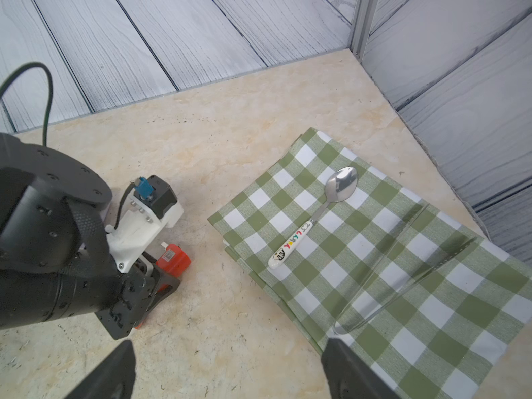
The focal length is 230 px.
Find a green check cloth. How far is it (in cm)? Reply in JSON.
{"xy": [432, 342], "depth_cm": 22.9}
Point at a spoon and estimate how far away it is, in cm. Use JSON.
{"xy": [342, 181], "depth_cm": 30.6}
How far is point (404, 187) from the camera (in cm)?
29.7
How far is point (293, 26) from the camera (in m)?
0.47
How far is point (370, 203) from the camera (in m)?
0.30
